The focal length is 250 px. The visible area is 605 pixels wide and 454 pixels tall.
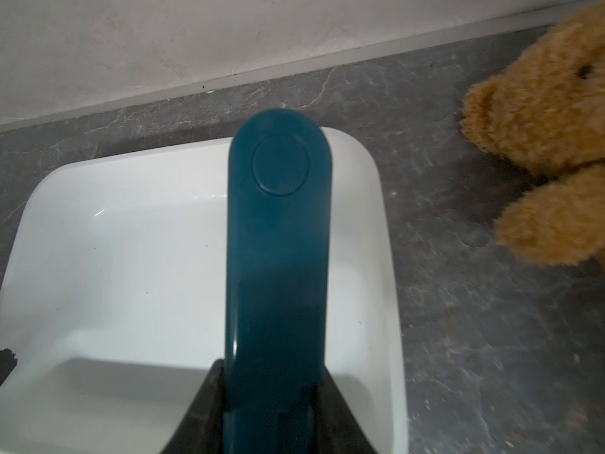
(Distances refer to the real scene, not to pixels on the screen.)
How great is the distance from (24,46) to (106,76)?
0.09m

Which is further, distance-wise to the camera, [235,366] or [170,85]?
[170,85]

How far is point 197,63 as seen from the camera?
0.33 metres

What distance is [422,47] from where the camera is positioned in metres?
0.31

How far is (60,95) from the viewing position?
351 millimetres

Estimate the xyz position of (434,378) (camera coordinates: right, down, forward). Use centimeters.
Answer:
(10.7, 11.7, 22.6)

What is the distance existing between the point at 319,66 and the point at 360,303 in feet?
0.88

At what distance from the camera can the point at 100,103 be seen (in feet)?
1.19

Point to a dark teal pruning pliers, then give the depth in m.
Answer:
(276, 235), 0.073 m

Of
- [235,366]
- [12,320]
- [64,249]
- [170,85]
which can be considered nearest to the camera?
[235,366]

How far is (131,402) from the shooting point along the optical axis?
237 mm

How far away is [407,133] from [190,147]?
222 mm

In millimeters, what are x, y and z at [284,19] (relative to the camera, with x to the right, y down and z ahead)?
(-22, -217, 285)

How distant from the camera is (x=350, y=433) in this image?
6.4 cm

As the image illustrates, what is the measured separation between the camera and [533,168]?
0.24m

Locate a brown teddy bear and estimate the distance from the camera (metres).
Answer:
[570,137], 0.202 metres

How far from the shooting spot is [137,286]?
0.26 meters

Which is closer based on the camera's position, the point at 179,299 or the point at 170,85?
the point at 179,299

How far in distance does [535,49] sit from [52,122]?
584 millimetres
